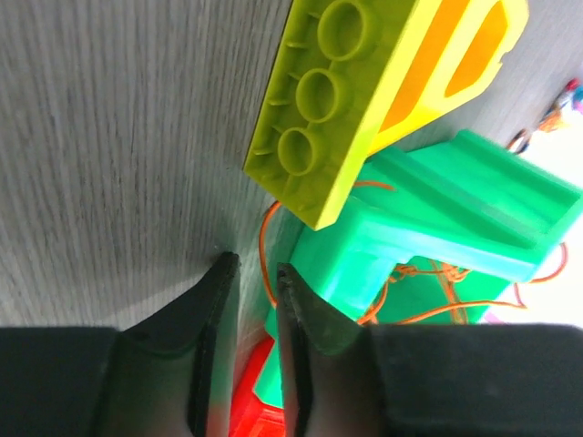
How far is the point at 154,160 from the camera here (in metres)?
0.094

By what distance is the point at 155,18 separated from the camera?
0.074 m

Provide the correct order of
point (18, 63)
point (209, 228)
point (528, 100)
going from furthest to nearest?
point (528, 100), point (209, 228), point (18, 63)

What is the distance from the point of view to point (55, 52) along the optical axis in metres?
0.064

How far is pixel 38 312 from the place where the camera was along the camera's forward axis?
0.096 m

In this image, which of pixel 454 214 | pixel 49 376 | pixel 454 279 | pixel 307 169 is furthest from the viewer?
pixel 454 279

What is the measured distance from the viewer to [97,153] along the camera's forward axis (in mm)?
82

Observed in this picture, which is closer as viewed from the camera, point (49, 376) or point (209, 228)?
point (49, 376)

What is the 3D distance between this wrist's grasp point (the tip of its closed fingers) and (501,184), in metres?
0.142

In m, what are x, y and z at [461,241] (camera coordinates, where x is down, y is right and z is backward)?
(0.008, 0.056, -0.135)

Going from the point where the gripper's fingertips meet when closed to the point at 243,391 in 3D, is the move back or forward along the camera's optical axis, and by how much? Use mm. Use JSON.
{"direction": "forward", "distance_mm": 103}

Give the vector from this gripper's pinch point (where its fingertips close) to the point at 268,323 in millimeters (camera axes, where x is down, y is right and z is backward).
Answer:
(40, 1, -71)

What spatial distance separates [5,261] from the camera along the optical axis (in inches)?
3.18

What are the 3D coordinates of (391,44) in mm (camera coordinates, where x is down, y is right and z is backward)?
(-37, 21, -84)

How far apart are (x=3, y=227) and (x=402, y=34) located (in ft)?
0.298

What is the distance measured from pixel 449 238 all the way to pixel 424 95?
0.053 m

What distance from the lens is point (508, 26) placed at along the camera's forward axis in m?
0.164

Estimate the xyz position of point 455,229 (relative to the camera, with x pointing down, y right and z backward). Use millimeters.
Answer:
(4, 55, -138)

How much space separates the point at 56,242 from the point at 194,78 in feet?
0.163

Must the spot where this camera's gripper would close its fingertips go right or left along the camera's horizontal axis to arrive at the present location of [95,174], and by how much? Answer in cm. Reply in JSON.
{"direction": "left", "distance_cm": 2.9}

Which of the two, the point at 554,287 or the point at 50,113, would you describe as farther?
the point at 554,287

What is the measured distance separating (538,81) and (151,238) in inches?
13.56

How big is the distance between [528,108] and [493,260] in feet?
0.972

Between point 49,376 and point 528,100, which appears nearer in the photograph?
point 49,376

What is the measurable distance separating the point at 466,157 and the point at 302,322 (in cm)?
18.3

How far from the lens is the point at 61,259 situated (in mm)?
91

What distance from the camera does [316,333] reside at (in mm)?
77
